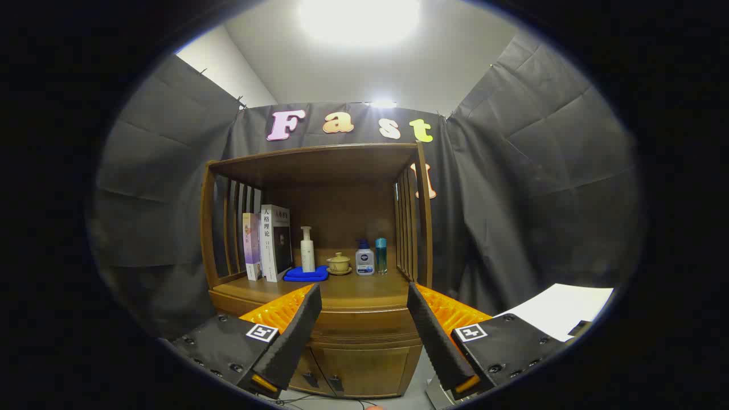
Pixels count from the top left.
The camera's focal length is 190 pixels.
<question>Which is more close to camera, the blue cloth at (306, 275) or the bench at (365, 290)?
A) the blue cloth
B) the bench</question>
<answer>B) the bench</answer>
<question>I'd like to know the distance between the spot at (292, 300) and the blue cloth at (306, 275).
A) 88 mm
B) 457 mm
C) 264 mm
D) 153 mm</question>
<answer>B) 457 mm</answer>
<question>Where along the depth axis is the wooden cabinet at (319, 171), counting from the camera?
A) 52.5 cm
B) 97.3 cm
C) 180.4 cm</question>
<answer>A) 52.5 cm</answer>
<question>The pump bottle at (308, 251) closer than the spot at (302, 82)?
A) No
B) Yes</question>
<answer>B) Yes</answer>
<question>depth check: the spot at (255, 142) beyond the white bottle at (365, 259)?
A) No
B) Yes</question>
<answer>B) Yes</answer>
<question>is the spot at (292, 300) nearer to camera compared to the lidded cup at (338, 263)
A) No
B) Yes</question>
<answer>B) Yes</answer>
